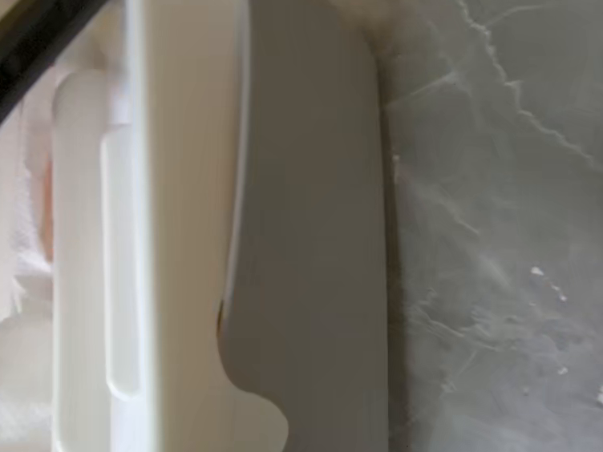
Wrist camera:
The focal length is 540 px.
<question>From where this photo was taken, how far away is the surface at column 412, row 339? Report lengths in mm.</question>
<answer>186mm</answer>
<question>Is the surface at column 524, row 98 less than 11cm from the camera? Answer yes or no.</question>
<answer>no</answer>
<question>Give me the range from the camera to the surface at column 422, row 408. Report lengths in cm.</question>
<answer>18.3cm</answer>
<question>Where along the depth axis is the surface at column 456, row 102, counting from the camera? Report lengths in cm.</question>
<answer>17.5cm</answer>
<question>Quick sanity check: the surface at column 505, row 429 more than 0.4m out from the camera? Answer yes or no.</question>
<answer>no</answer>
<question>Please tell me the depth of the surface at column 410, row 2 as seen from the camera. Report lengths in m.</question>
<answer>0.185m</answer>
